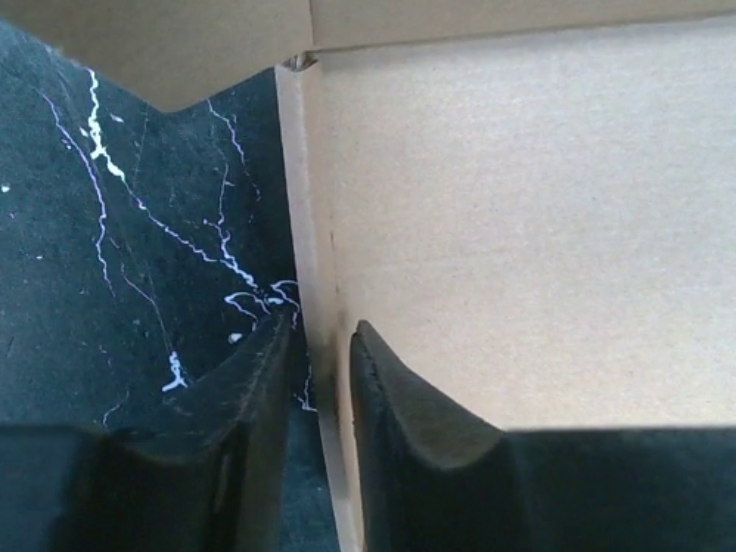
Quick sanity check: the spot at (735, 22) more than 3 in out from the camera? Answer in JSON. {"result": true}
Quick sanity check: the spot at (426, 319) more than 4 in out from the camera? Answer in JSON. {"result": true}
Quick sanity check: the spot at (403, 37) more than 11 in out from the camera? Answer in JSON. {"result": false}
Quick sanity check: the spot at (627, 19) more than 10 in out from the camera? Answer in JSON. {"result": false}
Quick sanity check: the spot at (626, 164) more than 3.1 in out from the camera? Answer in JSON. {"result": true}
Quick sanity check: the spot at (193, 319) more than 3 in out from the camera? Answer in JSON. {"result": true}
